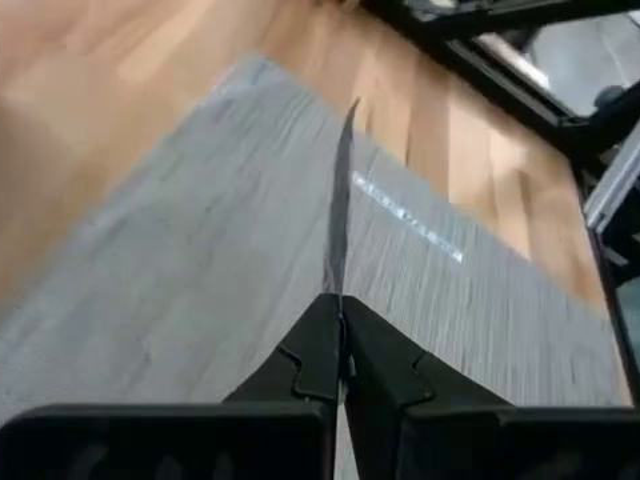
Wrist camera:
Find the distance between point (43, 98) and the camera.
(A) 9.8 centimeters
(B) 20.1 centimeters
(B) 20.1 centimeters
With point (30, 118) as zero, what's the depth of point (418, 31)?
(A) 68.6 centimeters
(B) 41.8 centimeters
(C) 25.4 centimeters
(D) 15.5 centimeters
(C) 25.4 centimeters
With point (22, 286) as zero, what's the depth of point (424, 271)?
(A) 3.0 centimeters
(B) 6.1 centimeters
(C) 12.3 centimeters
(C) 12.3 centimeters
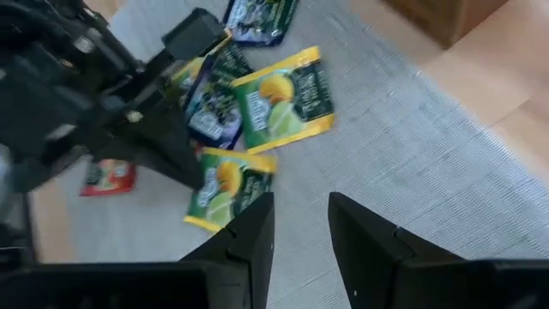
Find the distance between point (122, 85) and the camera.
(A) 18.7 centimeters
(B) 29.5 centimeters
(A) 18.7 centimeters
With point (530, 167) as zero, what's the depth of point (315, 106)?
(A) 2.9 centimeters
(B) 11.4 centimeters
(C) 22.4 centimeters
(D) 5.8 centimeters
(D) 5.8 centimeters
